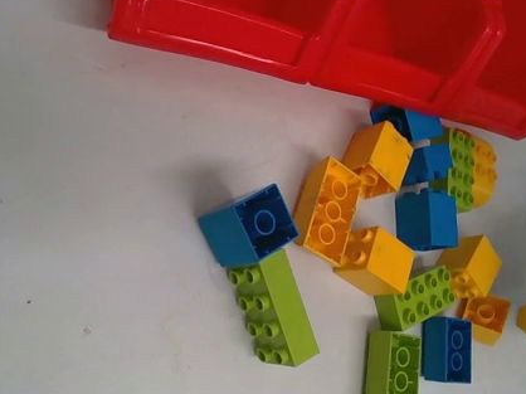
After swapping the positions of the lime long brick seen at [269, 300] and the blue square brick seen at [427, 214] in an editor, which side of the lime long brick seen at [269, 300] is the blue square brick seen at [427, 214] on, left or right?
Left.
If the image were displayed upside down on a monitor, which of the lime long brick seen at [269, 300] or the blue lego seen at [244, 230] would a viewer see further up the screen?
The lime long brick.
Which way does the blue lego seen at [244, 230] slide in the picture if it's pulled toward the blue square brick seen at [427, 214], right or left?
Right.
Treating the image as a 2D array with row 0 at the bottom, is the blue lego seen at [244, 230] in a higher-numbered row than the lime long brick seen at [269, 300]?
Yes.
